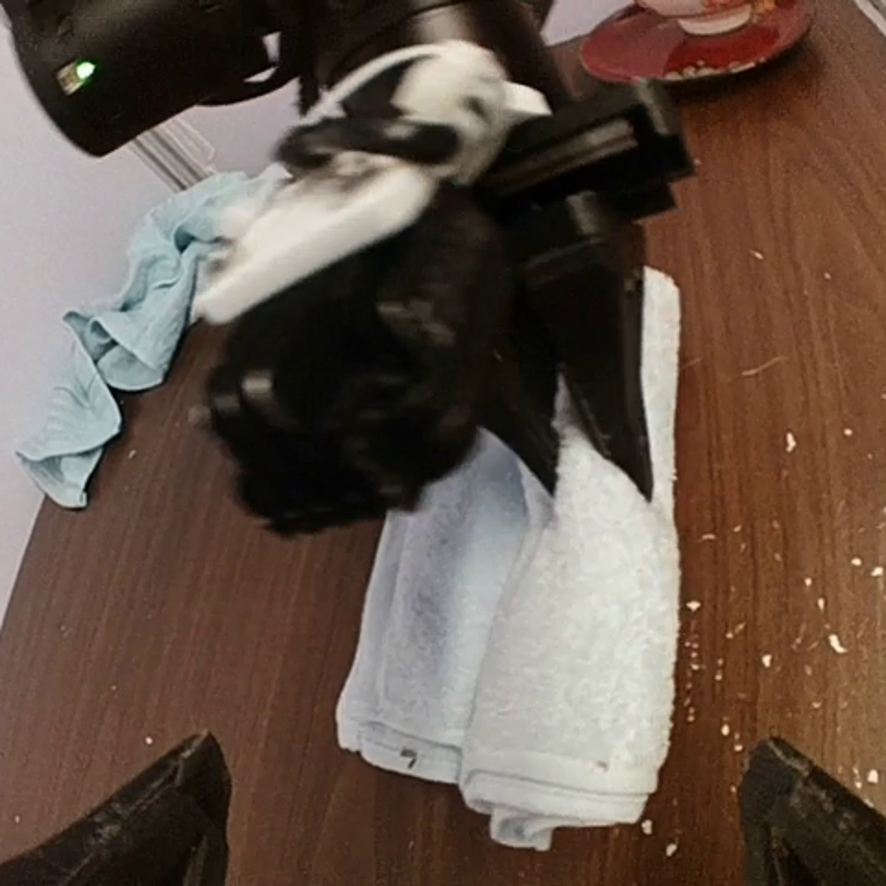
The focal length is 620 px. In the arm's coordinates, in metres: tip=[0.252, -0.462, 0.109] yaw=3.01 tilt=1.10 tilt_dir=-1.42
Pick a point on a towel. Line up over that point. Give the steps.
Towel: at (512, 678)
Where the gripper would land: (558, 793)
Error right in the picture ≈ -0.008 m
Error up in the picture ≈ 0.026 m
Picture right, in the arm's axes = (cos(yaw), sin(yaw)) = (cos(3.01), sin(3.01)) = (-0.991, 0.131)
Picture up, in the arm's axes = (-sin(yaw), cos(yaw)) = (-0.131, -0.991)
Move = error right × picture right + error up × picture up = -0.008 × (-0.991, 0.131) + 0.026 × (-0.131, -0.991) = (0.005, -0.027) m
Target = tip + move = (0.252, -0.462) + (0.005, -0.027) = (0.257, -0.489) m
Distance to move = √(0.005² + (-0.027)²) = 0.027 m
Already lined up (within 0.02 m)? 0.027 ≥ 0.02, so no
